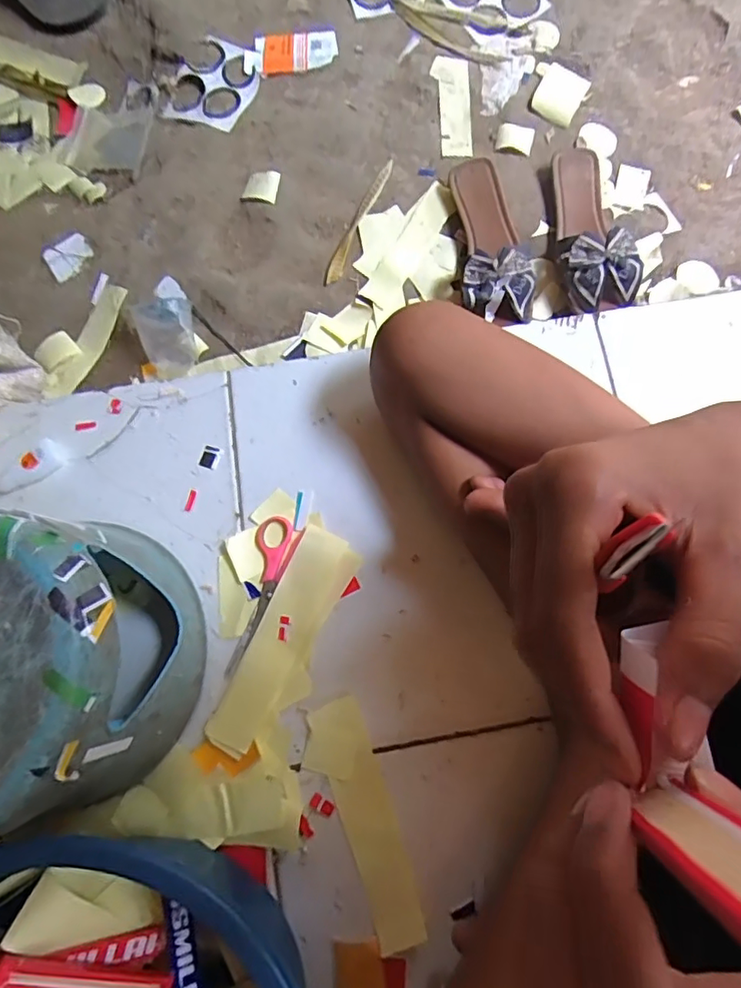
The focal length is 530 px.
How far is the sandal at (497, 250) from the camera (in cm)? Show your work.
Edges: (487, 158), (501, 320)
Actual span ≈ 20.6 cm
Span in the image = √((501 - 487)² + (320 - 158)²) = 163 px
Depth = focal length × actual span / span in the image = 530 × 20.6 / 163 = 67.0 cm
